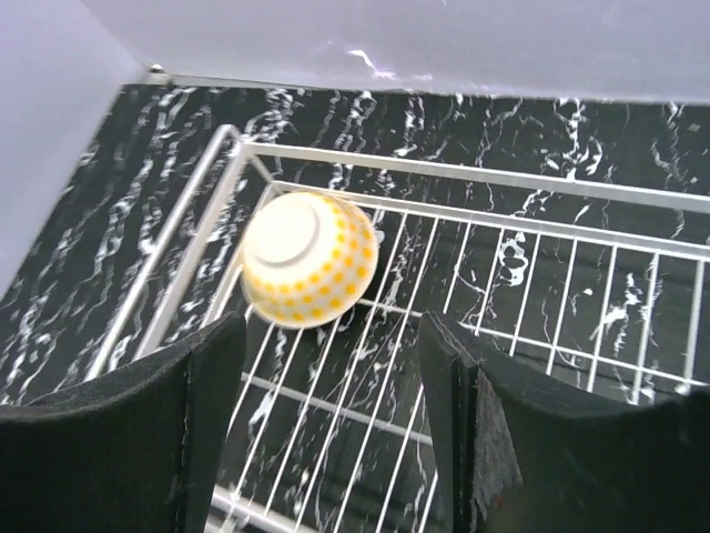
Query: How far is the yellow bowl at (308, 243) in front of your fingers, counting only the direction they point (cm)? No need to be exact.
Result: around 13 centimetres
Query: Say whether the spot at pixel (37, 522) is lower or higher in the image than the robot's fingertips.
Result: lower
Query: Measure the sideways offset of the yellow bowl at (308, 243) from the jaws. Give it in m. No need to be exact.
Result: left by 0.02 metres
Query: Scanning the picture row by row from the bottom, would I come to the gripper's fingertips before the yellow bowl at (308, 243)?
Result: yes
